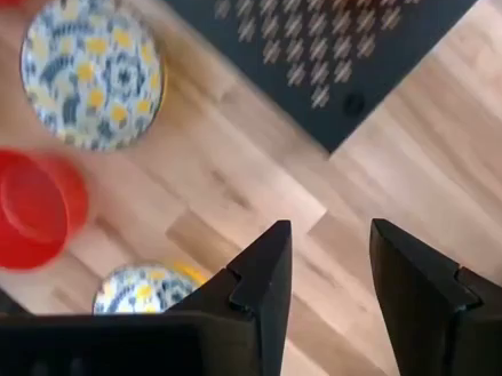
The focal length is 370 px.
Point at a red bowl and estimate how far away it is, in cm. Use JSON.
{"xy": [16, 192], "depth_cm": 38.0}
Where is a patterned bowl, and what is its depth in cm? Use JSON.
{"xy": [93, 77], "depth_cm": 33.6}
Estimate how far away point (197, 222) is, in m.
0.37
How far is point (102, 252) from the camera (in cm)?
38.7
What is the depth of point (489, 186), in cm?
33.5
